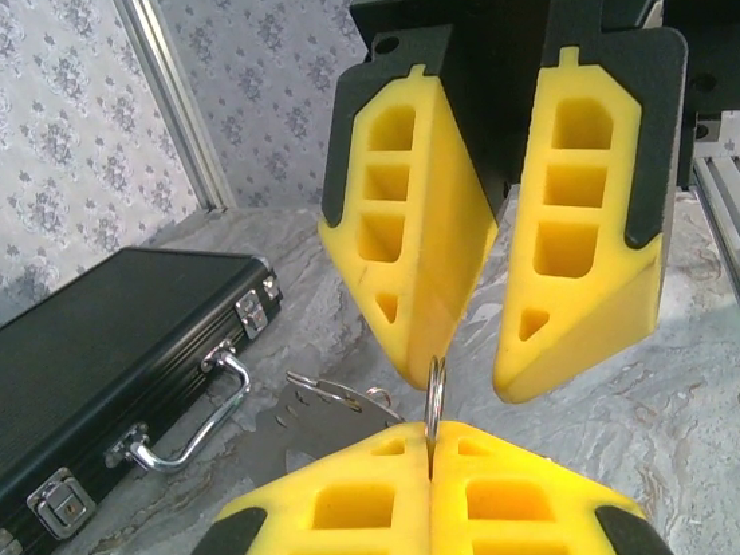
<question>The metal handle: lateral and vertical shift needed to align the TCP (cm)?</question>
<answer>Left by 19.5 cm, then down by 20.5 cm</answer>
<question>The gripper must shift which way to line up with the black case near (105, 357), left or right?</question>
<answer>Left</answer>
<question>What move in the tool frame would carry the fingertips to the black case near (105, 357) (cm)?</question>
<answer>Left by 24.3 cm, then down by 16.7 cm, then forward by 25.3 cm</answer>
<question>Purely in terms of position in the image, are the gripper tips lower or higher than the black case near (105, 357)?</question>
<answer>Lower</answer>
